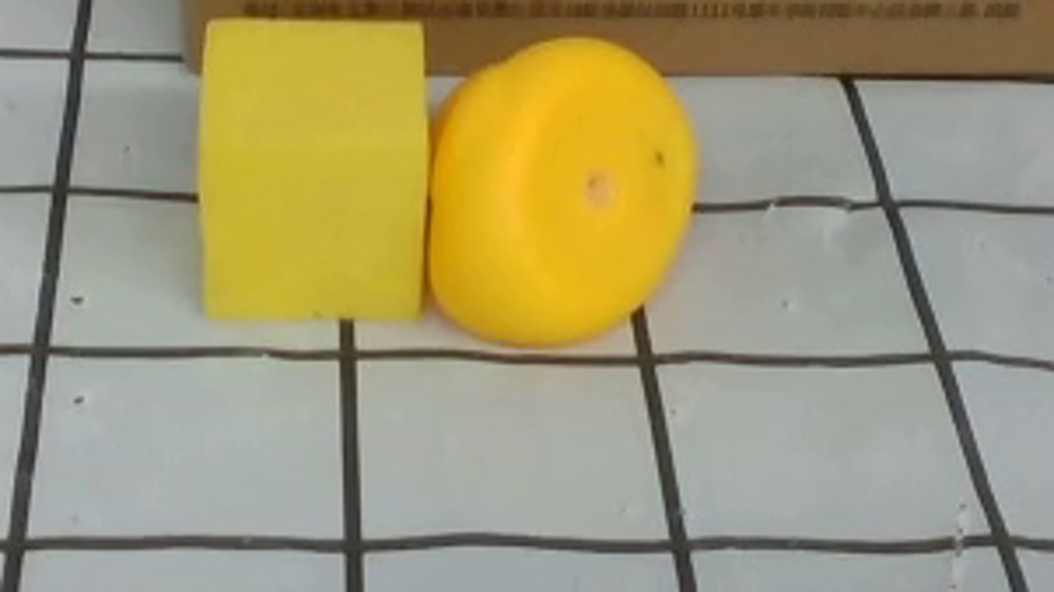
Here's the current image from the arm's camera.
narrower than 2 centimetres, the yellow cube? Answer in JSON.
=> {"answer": false}
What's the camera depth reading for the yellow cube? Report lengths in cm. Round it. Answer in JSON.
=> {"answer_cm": 33}
